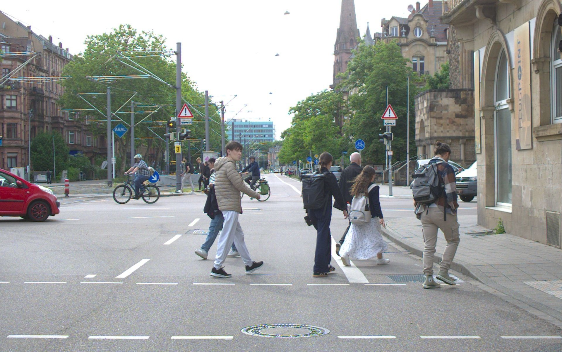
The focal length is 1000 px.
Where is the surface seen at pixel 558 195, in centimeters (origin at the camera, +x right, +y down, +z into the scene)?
(456, 37, 1636)

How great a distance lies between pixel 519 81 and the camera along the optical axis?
1862 cm

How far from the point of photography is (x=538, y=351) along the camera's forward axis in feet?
26.2

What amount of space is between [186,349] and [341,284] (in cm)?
488

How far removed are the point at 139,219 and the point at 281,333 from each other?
18.7m

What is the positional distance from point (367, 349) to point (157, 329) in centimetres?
199

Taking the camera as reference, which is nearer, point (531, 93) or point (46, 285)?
point (46, 285)

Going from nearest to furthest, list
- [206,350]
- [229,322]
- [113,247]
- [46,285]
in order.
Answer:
[206,350] → [229,322] → [46,285] → [113,247]

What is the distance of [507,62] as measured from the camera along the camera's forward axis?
20871mm

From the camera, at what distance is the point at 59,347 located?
8115 mm

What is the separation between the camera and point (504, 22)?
20.0 metres

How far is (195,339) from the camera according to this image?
8.60 meters

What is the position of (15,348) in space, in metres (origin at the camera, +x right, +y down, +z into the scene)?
(-2.11, 1.39, 8.04)

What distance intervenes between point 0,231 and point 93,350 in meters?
14.7

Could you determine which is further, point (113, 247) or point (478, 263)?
point (113, 247)

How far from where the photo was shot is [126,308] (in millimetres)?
10290

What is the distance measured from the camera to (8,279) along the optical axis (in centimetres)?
1282

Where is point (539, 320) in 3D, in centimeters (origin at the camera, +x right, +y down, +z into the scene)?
(245, 139, 946)

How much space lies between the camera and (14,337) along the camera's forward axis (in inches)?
337

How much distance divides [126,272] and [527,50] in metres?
8.72

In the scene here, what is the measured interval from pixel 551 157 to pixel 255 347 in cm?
996

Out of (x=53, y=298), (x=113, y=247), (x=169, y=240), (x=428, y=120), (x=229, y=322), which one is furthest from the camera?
(x=428, y=120)
